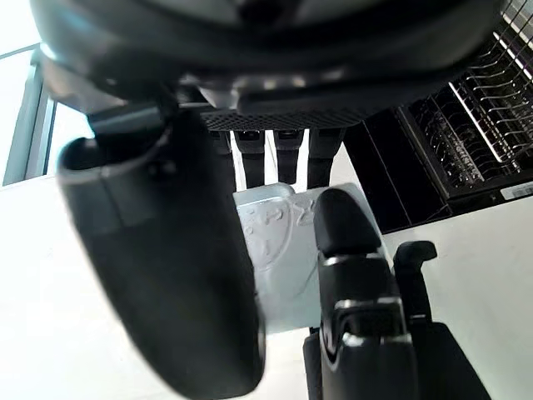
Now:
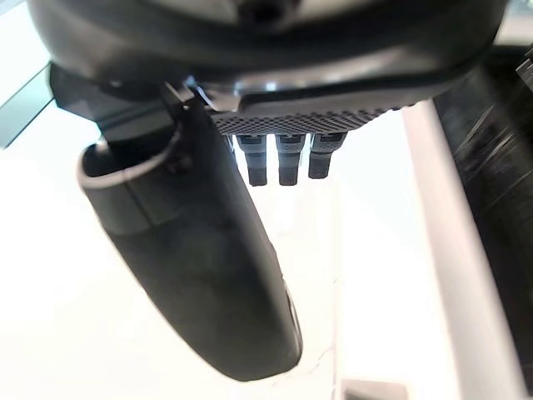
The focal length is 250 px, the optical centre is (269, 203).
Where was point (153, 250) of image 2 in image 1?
on the gripper
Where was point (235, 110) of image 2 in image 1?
on the gripper
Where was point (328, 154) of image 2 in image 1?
on the gripper
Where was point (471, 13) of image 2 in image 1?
on the gripper
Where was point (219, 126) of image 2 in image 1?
on the gripper
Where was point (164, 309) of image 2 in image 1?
on the gripper
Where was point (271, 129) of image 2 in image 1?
on the gripper
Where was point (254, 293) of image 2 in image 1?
on the gripper
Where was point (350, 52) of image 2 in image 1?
on the gripper
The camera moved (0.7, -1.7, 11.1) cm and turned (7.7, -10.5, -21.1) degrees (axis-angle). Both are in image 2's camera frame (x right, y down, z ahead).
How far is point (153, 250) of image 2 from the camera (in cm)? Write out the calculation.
Same point in image 1: it moves with the camera, so can't triangulate
Depth ≈ 5.4 cm
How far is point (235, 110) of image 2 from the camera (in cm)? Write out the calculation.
Same point in image 1: it moves with the camera, so can't triangulate
Depth ≈ 6.0 cm
